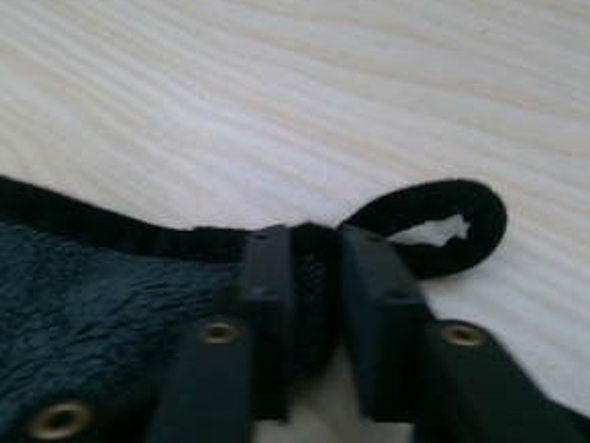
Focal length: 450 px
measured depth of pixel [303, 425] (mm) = 103
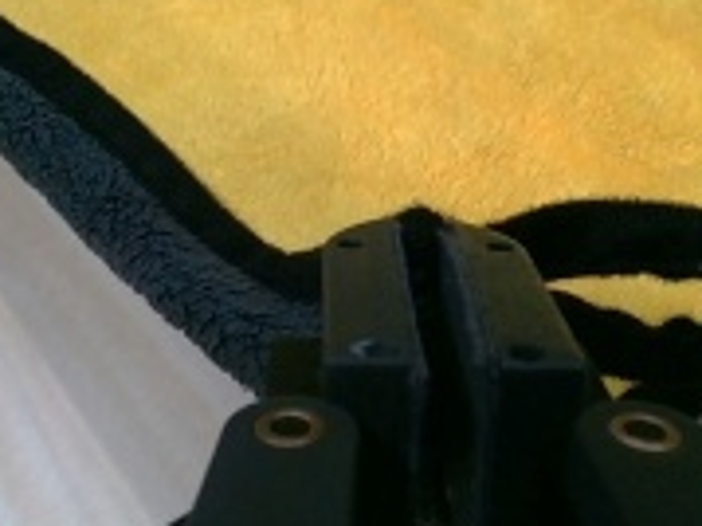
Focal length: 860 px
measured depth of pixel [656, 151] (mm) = 185
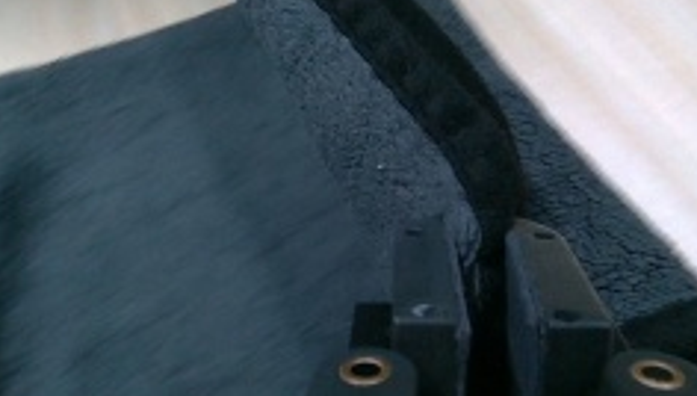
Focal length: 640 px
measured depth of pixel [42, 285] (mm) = 186
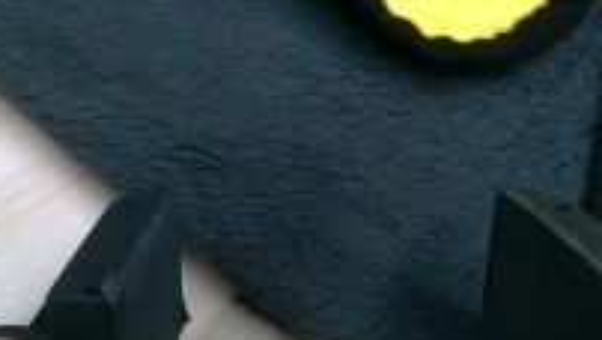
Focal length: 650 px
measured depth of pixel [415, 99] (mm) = 149
